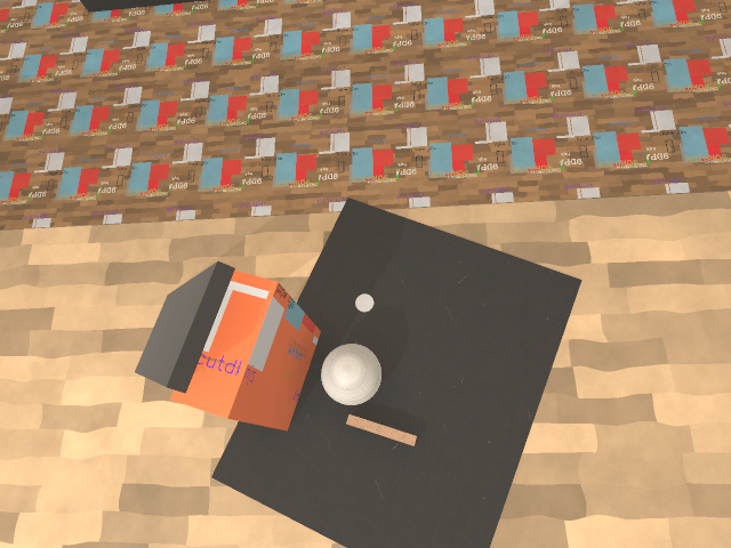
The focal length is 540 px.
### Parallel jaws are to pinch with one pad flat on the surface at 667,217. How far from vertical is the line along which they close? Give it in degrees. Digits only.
0

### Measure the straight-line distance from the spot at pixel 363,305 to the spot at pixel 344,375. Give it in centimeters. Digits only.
9.6

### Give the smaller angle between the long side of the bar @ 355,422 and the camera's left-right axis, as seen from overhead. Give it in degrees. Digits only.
18

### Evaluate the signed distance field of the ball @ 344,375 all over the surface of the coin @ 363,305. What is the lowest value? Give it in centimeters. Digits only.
4.4

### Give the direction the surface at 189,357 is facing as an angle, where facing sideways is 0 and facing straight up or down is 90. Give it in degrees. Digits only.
55

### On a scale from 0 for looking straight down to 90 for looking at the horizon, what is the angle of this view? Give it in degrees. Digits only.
20

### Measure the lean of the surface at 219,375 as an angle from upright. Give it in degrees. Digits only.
90

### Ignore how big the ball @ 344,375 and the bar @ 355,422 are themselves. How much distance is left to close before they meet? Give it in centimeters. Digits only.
0.9

